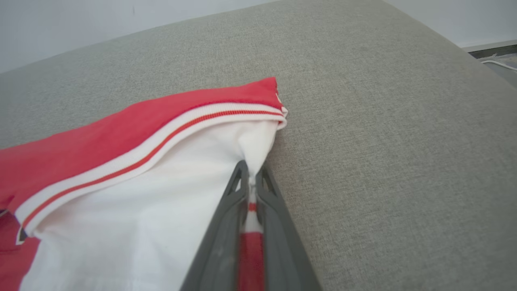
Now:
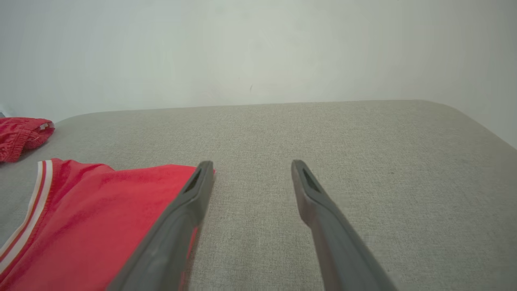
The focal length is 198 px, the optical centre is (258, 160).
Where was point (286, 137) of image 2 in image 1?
[141, 64]
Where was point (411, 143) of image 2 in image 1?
[301, 39]
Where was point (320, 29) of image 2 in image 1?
out of view
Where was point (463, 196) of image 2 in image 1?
[353, 93]
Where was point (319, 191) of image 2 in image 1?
on the gripper
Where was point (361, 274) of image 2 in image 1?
on the gripper
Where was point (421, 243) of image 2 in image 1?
[284, 169]
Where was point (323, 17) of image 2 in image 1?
out of view
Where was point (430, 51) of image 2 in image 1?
out of view
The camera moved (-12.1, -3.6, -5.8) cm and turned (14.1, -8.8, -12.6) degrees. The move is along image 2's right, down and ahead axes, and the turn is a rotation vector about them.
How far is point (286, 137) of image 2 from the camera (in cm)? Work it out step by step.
Match in image 1: (141, 64)
Lens distortion: small
Without the rotation = (141, 64) rotated by (-14.1, 8.8, 12.6) degrees = (202, 106)
Shift in x = 202 - 286 = -84 px
Pixels from centre = 202 - 258 = -56 px
Depth = (focal length * move right - pixels from centre * move ahead) / shift = (198 * (-12.1) - (-56) * (-5.8)) / (-84) = (-2395.8 - 324.8) / (-84) = -2720.6 / (-84) = 32.4 cm
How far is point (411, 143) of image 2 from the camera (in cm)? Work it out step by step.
Match in image 1: (301, 39)
Lens distortion: small
Without the rotation = (301, 39) rotated by (-14.1, 8.8, 12.6) degrees = (347, 108)
Shift in x = 347 - 411 = -64 px
Pixels from centre = 347 - 258 = 89 px
Depth = (focal length * move right - pixels from centre * move ahead) / shift = (198 * (-12.1) - 89 * (-5.8)) / (-64) = (-2395.8 - (-516.2)) / (-64) = -1879.6 / (-64) = 29.4 cm
